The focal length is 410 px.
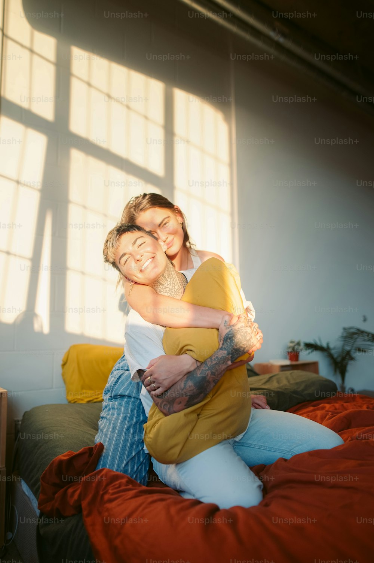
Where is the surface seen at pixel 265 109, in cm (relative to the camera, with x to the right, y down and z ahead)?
(89, -194, 459)

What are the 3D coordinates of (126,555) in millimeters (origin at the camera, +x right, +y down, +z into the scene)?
(-148, 673, 997)

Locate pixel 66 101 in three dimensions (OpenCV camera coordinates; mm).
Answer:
(-953, -1417, 3195)

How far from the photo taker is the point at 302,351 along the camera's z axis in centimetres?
451

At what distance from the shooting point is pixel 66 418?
7.21 feet

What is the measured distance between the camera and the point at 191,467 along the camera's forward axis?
1283 mm

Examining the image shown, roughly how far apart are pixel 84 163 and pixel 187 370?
2384 mm

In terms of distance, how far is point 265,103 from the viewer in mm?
4609

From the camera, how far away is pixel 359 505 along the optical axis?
3.48 feet

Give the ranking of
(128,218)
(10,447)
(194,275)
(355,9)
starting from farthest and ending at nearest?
1. (355,9)
2. (10,447)
3. (128,218)
4. (194,275)

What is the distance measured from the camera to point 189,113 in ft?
12.9

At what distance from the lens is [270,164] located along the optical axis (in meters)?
4.55

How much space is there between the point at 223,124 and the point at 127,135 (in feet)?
3.93

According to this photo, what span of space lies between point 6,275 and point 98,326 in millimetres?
783

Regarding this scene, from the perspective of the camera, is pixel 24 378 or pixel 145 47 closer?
pixel 24 378

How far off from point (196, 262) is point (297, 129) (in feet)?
11.3

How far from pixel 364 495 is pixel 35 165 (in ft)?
9.40

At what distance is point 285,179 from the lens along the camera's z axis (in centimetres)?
470

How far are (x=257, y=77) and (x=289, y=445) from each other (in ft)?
13.9

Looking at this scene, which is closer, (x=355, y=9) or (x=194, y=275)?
(x=194, y=275)

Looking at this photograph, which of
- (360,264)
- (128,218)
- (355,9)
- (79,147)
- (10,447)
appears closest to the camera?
(128,218)

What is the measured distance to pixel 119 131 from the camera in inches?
136

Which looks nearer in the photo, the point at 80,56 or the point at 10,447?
the point at 10,447
